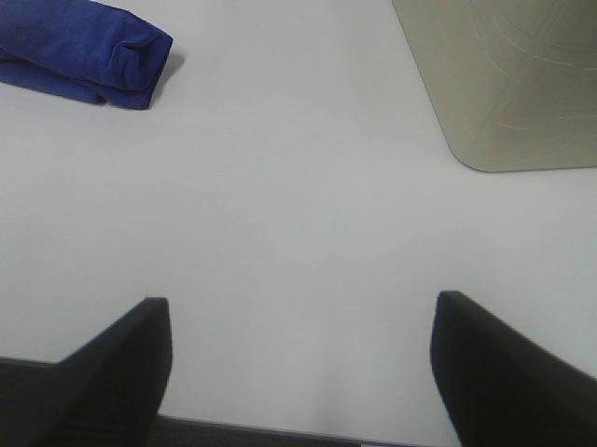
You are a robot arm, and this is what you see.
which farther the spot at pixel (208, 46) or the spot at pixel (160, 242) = spot at pixel (208, 46)
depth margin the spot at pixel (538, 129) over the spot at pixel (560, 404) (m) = 0.28
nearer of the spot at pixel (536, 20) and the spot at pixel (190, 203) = spot at pixel (536, 20)
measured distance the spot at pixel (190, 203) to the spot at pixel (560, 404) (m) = 0.35
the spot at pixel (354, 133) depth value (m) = 0.44
